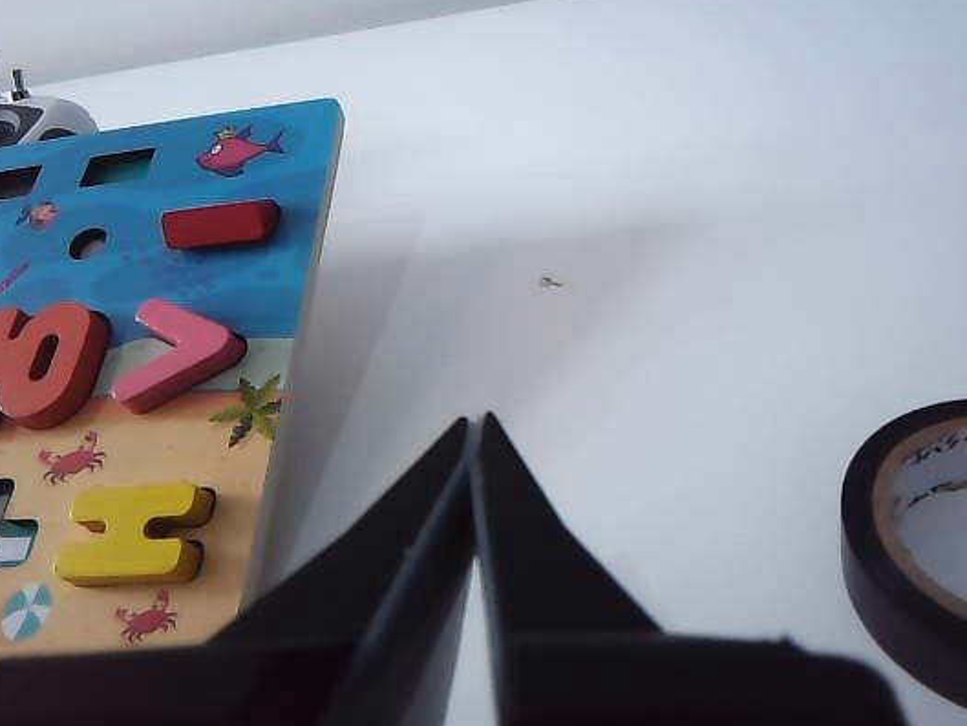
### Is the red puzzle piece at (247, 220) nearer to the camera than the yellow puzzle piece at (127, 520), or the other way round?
The yellow puzzle piece

